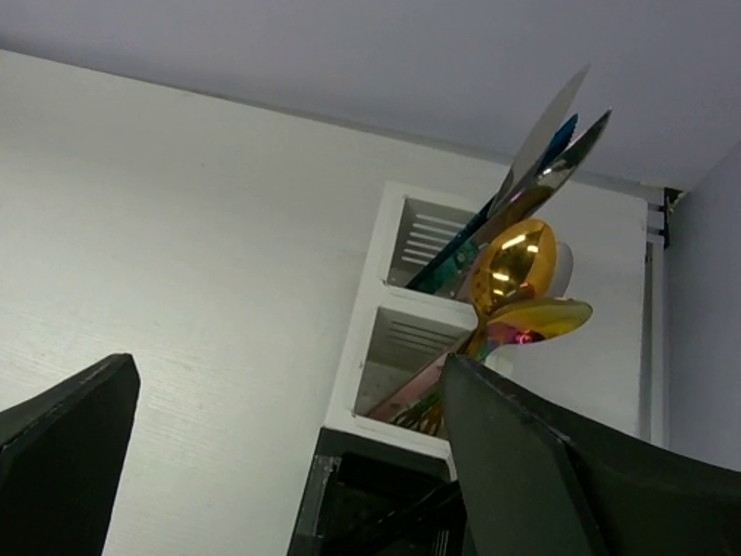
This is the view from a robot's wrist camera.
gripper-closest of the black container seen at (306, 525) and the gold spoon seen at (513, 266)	the black container
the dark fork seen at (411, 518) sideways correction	7.5 centimetres right
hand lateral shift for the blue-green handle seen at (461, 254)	12.5 centimetres right
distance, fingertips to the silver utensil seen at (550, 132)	30.0 centimetres
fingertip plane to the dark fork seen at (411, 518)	4.1 centimetres
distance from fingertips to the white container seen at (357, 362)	22.1 centimetres
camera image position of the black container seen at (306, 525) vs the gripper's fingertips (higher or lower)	lower
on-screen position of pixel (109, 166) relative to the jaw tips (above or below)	above
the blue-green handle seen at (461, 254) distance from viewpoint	41.8 centimetres
